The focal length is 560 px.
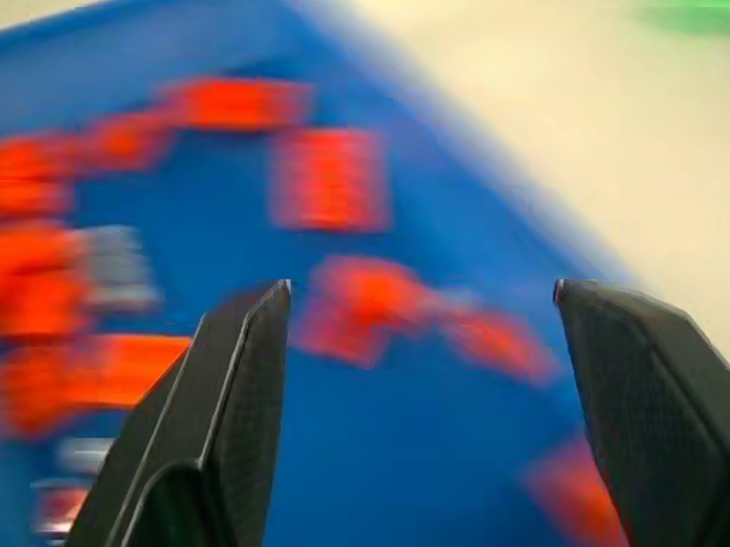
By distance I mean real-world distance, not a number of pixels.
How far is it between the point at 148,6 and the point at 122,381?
18.8 cm

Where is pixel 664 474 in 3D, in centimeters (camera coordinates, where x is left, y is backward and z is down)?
(-3.6, -6.9, 2.4)

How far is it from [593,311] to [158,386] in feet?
0.213

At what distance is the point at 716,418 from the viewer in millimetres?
62

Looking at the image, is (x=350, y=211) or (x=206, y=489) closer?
(x=206, y=489)

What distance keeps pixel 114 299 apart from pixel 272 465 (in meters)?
0.173

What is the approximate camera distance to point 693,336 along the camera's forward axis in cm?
7.4

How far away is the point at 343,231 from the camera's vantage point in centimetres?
25.2

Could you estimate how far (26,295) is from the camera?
0.215 meters

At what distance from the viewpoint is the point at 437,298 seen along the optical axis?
23.3 centimetres

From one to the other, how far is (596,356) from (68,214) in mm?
241

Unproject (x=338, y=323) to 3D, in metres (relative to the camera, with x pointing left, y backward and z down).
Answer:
(0.011, -0.226, 0.020)

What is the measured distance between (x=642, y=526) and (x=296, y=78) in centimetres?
27.0

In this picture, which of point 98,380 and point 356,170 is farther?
point 356,170

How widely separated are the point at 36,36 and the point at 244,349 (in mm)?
256

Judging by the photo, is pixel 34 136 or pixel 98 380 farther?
pixel 34 136

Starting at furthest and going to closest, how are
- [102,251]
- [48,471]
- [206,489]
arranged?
[102,251]
[48,471]
[206,489]

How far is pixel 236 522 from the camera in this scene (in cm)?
6.4

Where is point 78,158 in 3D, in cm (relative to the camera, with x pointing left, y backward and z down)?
(14.3, -27.0, -5.8)

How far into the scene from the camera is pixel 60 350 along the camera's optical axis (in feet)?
0.688

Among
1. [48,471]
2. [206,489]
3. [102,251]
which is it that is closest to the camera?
[206,489]

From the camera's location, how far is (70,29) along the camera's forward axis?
0.256 metres

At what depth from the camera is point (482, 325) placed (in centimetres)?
22.4
